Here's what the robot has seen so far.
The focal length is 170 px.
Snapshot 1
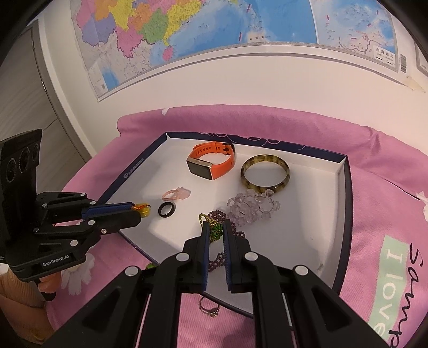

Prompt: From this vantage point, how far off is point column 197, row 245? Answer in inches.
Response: 3.6

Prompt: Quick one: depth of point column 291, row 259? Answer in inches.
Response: 4.9

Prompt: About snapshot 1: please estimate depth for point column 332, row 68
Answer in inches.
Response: 5.5

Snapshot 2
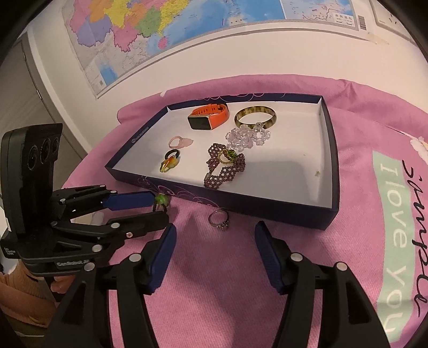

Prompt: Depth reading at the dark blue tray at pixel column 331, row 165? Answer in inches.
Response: 4.6

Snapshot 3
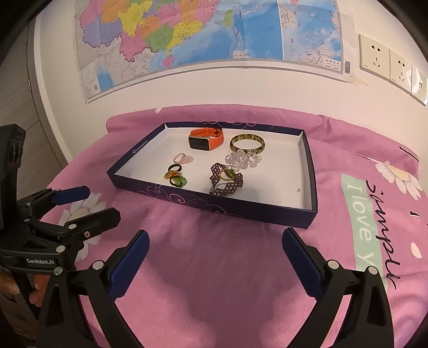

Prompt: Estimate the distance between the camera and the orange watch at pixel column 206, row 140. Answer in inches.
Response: 10.7

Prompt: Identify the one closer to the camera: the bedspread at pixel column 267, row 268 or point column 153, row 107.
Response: bedspread at pixel column 267, row 268

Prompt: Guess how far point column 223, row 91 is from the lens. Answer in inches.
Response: 13.5

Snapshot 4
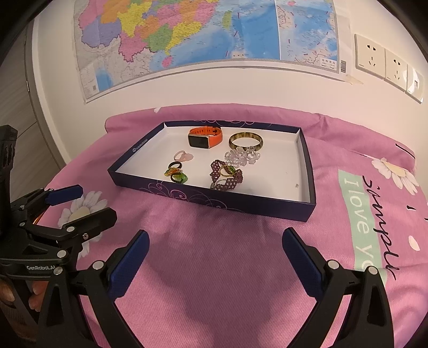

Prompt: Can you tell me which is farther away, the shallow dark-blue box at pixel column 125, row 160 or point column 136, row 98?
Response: point column 136, row 98

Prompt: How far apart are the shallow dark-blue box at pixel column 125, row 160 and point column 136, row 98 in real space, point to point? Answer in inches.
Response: 11.9

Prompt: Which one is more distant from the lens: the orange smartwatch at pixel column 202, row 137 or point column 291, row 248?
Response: orange smartwatch at pixel column 202, row 137

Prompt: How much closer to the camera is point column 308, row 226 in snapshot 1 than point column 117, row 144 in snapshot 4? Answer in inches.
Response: 9.7

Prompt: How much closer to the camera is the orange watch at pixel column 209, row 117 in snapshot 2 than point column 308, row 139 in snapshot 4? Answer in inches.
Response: 2.0

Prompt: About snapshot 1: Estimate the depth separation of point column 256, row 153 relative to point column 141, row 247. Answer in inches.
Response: 2.0

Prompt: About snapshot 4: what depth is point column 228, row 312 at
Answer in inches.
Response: 4.2

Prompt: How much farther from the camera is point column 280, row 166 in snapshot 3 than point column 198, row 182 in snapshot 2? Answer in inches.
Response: 2.3

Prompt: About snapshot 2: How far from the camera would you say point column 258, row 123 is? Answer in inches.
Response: 7.2

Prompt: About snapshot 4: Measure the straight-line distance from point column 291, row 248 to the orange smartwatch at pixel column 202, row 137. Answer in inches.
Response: 9.2

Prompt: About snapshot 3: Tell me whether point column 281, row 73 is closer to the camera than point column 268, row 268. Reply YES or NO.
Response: NO

